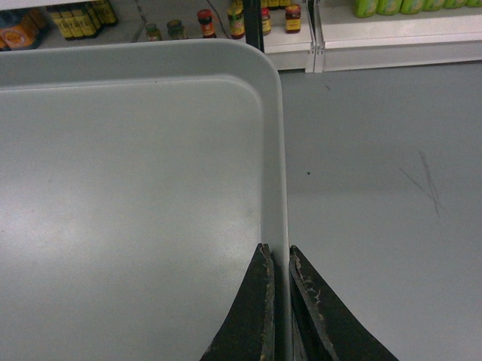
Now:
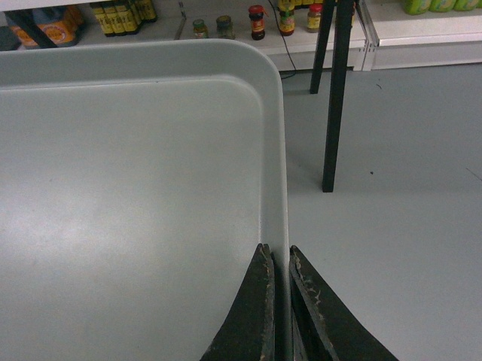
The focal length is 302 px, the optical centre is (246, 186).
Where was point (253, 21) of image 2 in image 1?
[202, 25]
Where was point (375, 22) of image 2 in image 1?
[324, 24]
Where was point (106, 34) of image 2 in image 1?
[66, 38]
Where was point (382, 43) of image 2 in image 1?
[327, 46]
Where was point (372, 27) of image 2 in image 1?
[320, 29]
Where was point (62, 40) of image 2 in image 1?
[22, 43]
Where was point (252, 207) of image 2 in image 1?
moved
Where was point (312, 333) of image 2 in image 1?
on the gripper
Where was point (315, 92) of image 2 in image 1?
hidden
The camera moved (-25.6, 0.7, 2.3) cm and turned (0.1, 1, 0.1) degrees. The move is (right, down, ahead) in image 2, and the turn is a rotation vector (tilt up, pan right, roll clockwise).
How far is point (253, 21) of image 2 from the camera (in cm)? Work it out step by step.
Same point in image 1: (202, 25)
Lens distortion: small
With the camera's turn undone = (202, 25) rotated by (-0.1, -1, -0.1) degrees = (196, 25)
Shift in x = 196 - 253 = -57 px
Pixels from centre = 196 - 246 = -50 px
Depth = (focal length * move right - pixels from centre * move ahead) / shift = (302 * (-25.6) - (-50) * 2.3) / (-57) = (-7731.2 - (-115)) / (-57) = -7616.2 / (-57) = 133.6 cm
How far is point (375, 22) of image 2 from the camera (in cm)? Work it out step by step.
Same point in image 1: (324, 24)
Lens distortion: small
With the camera's turn undone = (324, 24) rotated by (-0.1, -1, -0.1) degrees = (318, 25)
Shift in x = 318 - 375 = -57 px
Pixels from centre = 318 - 246 = 72 px
Depth = (focal length * move right - pixels from centre * move ahead) / shift = (302 * (-25.6) - 72 * 2.3) / (-57) = (-7731.2 - 165.6) / (-57) = -7896.8 / (-57) = 138.5 cm
